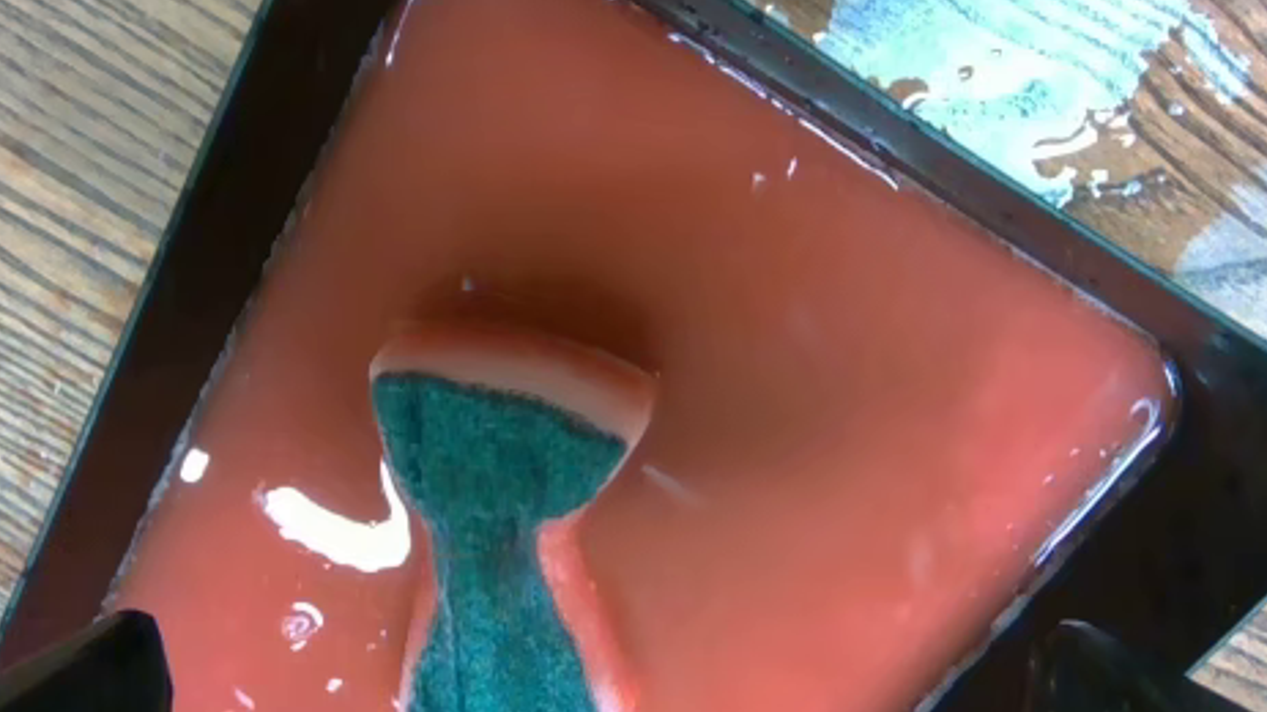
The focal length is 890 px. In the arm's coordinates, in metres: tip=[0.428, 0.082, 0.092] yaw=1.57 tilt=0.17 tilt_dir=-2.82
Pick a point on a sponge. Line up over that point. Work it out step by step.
Sponge: pixel (515, 412)
Going straight down, the gripper lands at: (614, 422)
Gap right in the picture ≈ -0.018 m
Gap up in the picture ≈ 0.002 m
Picture right, in the arm's axes = (cos(yaw), sin(yaw)) = (cos(1.57), sin(1.57)) = (0.001, 1.000)
Picture up, in the arm's axes = (-sin(yaw), cos(yaw)) = (-1.000, 0.001)
Move = gap right × picture right + gap up × picture up = -0.018 × (0.001, 1.000) + 0.002 × (-1.000, 0.001) = (-0.002, -0.018) m
New position = tip + move = (0.428, 0.082) + (-0.002, -0.018) = (0.426, 0.064) m
Distance to move = √((-0.002)² + (-0.018)²) = 0.018 m
Already lined up (within 0.02 m)? 0.018 < 0.02, so yes
